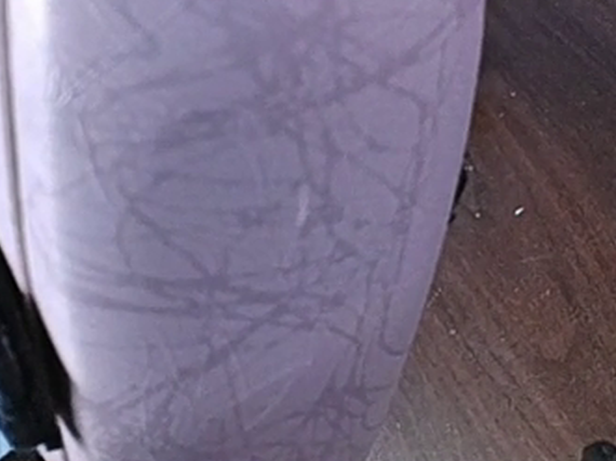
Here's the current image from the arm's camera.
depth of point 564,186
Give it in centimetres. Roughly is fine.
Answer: 29 centimetres
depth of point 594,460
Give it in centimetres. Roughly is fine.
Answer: 9 centimetres
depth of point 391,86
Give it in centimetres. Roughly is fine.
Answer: 6 centimetres
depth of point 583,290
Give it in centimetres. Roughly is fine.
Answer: 27 centimetres
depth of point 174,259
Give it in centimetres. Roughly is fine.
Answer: 6 centimetres
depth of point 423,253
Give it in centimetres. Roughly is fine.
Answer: 8 centimetres
